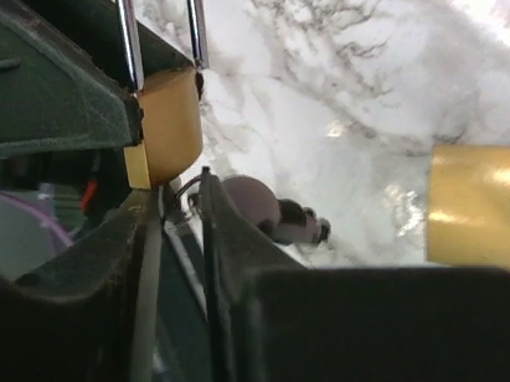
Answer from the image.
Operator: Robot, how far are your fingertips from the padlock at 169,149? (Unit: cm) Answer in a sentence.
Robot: The fingertips are 2.1 centimetres from the padlock at 169,149.
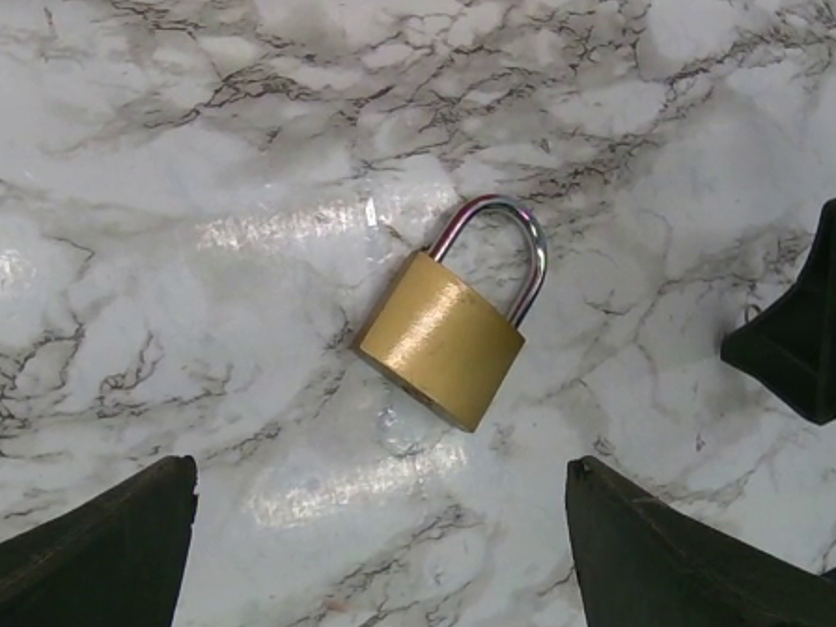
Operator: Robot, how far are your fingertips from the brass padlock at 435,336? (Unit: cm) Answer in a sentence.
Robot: The fingertips are 16.1 centimetres from the brass padlock at 435,336.
